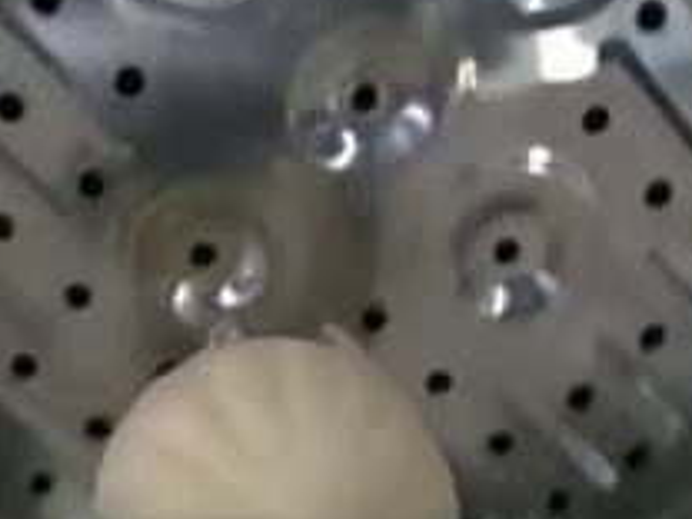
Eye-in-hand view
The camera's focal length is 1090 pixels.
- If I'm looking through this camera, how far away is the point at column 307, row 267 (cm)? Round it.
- 26 cm
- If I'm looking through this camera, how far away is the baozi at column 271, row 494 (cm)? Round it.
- 22 cm
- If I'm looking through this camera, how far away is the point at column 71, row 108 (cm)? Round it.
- 24 cm
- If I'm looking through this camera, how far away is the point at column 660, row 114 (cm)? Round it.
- 26 cm
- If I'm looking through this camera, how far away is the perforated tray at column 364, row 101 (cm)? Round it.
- 25 cm
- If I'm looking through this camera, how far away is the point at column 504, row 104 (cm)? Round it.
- 25 cm
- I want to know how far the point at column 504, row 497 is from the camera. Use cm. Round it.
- 29 cm
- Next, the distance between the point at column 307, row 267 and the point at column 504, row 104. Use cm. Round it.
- 6 cm
